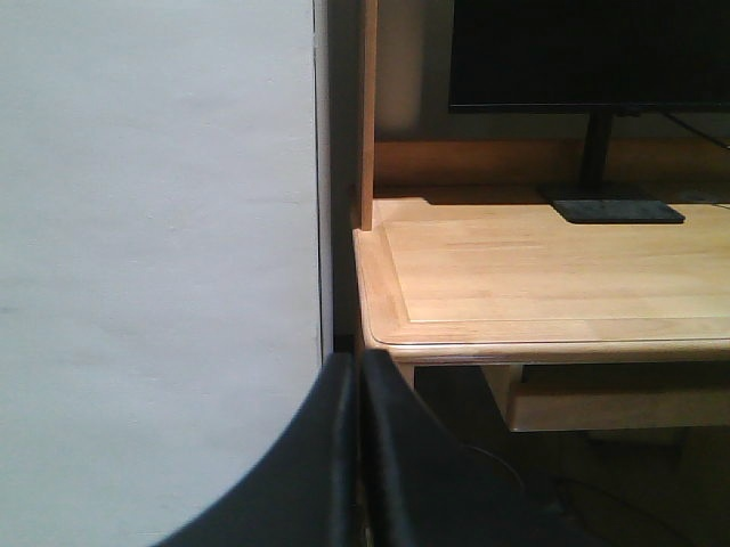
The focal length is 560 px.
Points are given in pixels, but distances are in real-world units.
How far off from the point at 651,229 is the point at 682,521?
32.68 inches

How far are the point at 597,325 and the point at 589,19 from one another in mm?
455

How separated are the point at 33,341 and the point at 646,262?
0.864 metres

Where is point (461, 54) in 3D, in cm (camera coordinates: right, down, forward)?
(15.1, -27.2, 78.8)

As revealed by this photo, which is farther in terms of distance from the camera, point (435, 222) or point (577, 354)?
point (435, 222)

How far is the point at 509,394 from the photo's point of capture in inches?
22.84

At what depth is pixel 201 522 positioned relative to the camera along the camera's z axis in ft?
0.203

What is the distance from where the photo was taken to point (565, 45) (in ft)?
2.613

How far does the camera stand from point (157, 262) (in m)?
0.812

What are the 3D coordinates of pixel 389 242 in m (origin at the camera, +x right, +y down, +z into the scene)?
(0.051, -0.010, 0.772)

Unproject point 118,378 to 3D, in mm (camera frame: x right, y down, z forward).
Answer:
(-364, 202, 883)

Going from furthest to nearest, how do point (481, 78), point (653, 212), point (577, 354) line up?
point (653, 212)
point (481, 78)
point (577, 354)

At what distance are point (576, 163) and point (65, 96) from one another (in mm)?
816

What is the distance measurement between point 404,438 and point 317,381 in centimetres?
2.3

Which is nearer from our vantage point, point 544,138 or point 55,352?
point 55,352

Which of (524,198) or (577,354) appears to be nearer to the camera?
(577,354)

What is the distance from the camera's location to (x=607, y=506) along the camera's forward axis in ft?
4.242

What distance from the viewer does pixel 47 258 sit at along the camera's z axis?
80.3 cm

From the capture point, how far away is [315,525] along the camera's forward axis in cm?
6.1

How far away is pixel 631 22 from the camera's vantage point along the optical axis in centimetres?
79.0

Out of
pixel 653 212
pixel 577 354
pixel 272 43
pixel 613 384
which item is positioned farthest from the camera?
pixel 653 212

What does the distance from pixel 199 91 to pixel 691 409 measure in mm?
670

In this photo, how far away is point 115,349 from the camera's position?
2.835 feet
